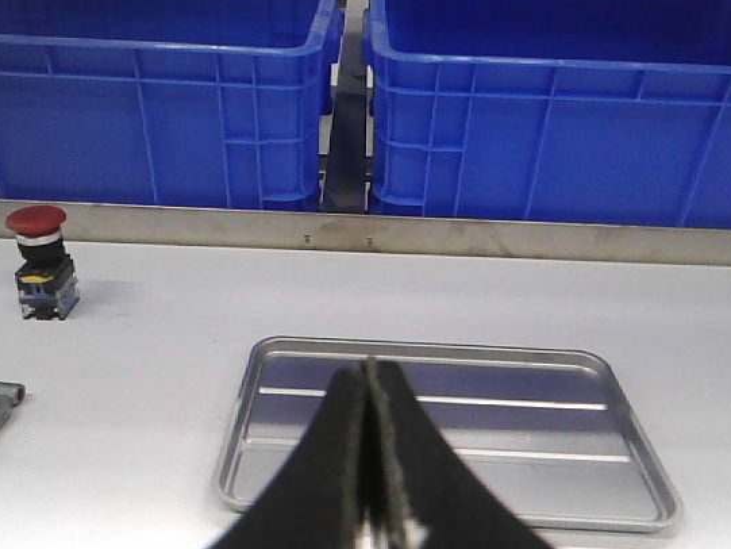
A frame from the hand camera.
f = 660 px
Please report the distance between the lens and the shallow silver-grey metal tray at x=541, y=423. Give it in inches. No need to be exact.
16 in
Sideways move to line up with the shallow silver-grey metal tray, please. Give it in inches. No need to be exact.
right: 4 in
